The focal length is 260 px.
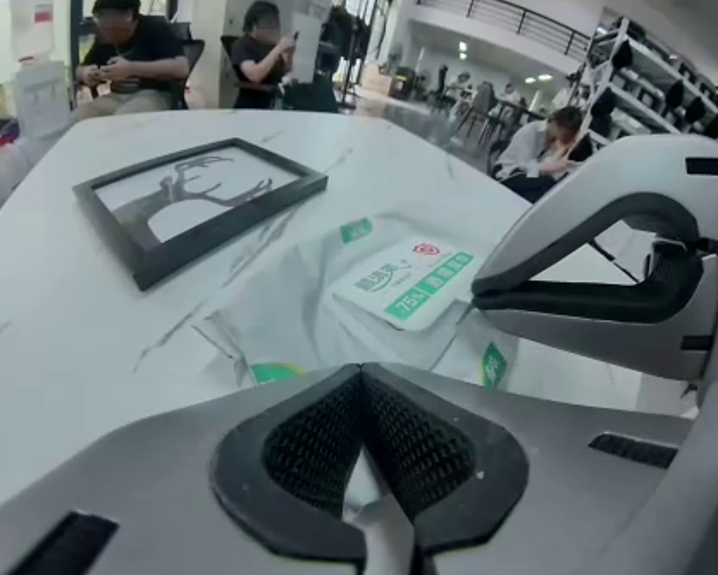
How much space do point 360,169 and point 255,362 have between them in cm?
29.8

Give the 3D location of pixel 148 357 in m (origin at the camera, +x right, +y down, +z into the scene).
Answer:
(-0.103, 0.039, 0.109)

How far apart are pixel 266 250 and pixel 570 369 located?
247 mm

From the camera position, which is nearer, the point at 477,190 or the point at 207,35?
the point at 477,190

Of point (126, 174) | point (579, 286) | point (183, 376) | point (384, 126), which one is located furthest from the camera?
point (384, 126)

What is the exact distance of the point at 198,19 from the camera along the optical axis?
1189mm

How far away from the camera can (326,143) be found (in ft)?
1.230

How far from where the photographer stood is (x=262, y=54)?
4.184ft

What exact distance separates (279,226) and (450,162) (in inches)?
15.91

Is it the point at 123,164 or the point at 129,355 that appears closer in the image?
the point at 129,355

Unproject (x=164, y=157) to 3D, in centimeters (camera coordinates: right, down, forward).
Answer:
(-20.8, -13.0, 21.2)

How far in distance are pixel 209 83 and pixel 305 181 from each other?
93.85 inches

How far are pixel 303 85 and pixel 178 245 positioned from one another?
1.911 m

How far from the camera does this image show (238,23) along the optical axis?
1.285 m

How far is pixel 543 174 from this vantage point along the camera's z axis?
4.506 ft

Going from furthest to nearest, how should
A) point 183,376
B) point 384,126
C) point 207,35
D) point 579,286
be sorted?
point 207,35, point 384,126, point 183,376, point 579,286

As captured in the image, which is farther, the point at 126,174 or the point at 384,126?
the point at 384,126

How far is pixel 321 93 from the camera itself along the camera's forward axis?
1.440m

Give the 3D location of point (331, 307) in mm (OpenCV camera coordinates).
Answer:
(-13, 9, 121)

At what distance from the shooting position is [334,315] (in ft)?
0.390

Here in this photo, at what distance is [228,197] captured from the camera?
0.671 ft

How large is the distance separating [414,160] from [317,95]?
1.543m

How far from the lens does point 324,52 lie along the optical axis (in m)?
2.712
